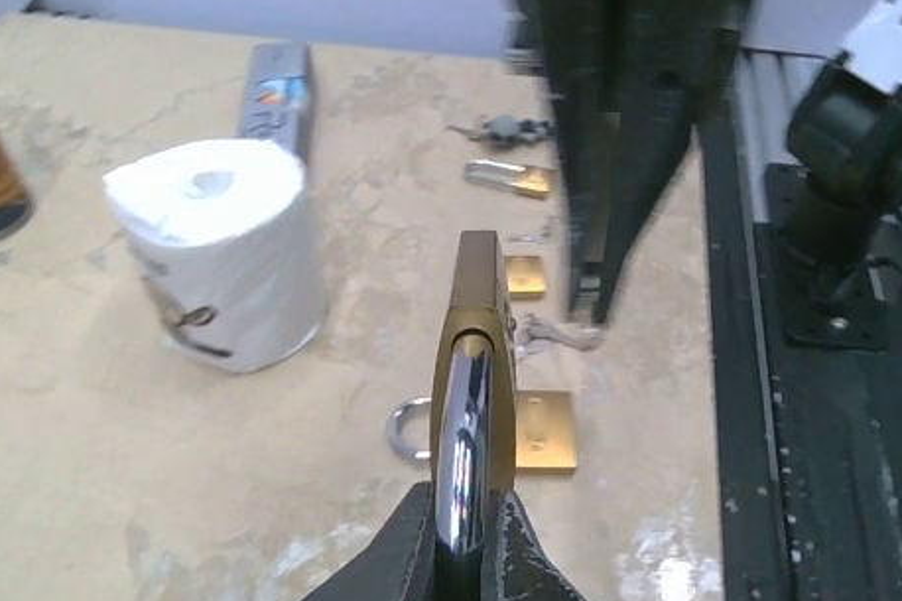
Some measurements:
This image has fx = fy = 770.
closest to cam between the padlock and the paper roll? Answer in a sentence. Of the paper roll and the padlock, the one nearer the lens is the padlock.
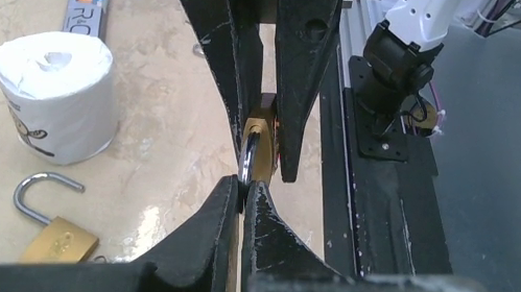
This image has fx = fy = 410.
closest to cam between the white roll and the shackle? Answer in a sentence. Of the shackle and the white roll, the one nearer the lens is the shackle.
